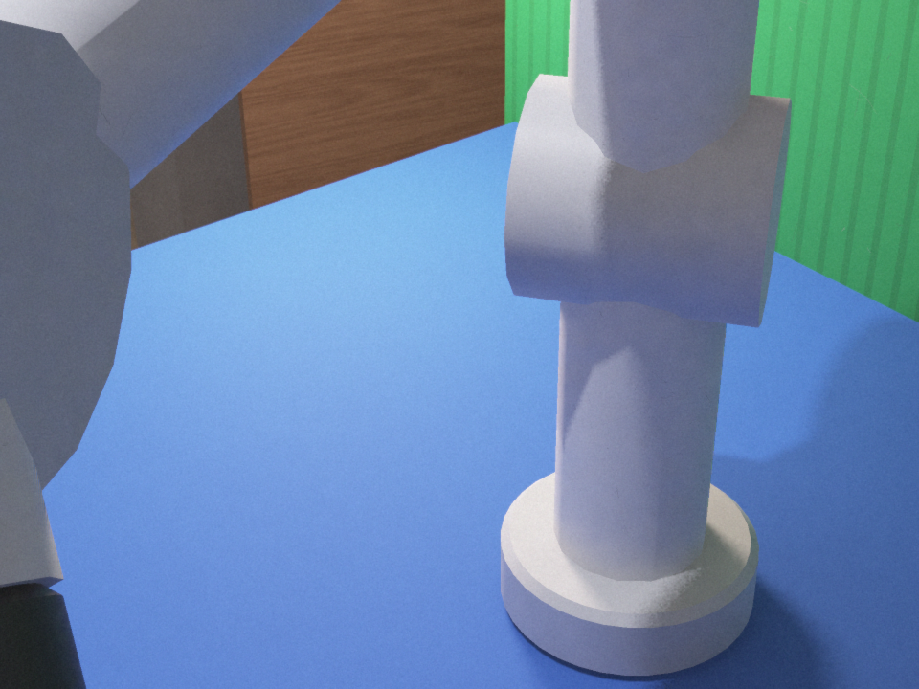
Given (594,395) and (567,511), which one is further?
(567,511)

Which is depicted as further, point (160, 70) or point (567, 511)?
point (567, 511)

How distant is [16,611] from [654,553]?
0.41 meters

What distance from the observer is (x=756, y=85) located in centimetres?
89.8

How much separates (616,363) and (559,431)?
2.36 inches

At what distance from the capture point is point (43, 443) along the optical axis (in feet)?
0.88

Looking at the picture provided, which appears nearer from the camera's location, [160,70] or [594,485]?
[160,70]

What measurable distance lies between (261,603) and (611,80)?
29.5 cm

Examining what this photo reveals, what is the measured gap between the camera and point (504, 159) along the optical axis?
3.450 ft

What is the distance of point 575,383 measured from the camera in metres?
0.59

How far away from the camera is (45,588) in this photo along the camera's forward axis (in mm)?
252

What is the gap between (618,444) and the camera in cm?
58.6

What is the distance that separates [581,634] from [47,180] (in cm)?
40.6

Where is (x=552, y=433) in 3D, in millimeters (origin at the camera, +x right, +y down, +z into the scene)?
(49, 46, 772)

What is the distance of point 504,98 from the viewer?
156.9cm

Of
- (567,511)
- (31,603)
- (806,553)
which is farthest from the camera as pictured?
(806,553)

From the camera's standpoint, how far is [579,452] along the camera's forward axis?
601mm

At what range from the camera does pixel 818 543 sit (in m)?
0.69

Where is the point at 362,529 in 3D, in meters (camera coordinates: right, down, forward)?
(-0.047, 0.089, 0.707)

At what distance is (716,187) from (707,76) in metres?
0.04

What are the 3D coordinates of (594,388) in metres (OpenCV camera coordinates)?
(0.053, 0.017, 0.577)

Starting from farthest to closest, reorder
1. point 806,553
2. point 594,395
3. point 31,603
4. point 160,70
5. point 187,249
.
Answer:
point 187,249 > point 806,553 > point 594,395 > point 160,70 > point 31,603

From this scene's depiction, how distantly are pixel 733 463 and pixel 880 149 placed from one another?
0.716 feet
